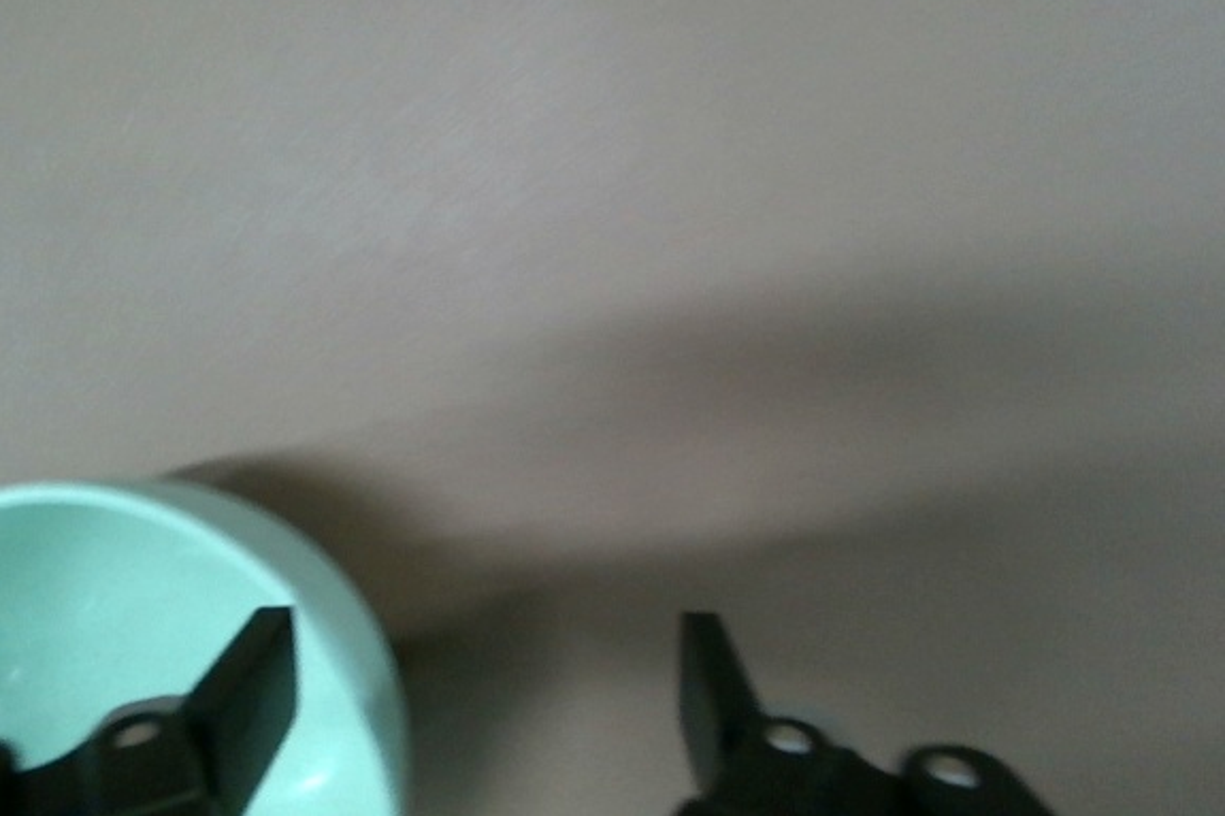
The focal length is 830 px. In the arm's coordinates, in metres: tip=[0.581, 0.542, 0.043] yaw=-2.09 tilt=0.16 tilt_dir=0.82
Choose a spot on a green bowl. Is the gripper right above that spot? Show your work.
Green bowl: pixel (35, 608)
Where the gripper would land: (530, 568)
Error right in the picture: about -0.124 m
Error up in the picture: about -0.010 m
Picture right, in the arm's axes = (cos(yaw), sin(yaw)) = (cos(-2.09), sin(-2.09)) = (-0.496, -0.868)
Picture up, in the arm's axes = (-sin(yaw), cos(yaw)) = (0.868, -0.496)
Move = error right * picture right + error up * picture up = -0.124 * (-0.496, -0.868) + (-0.010) * (0.868, -0.496) = (0.053, 0.113) m
Goal = tip + move = (0.581, 0.542) + (0.053, 0.113) = (0.634, 0.655) m
Length of the move = sqrt(0.053^2 + 0.113^2) = 0.125 m
Lined up (within 0.02 m)? 0.125 >= 0.02, so no
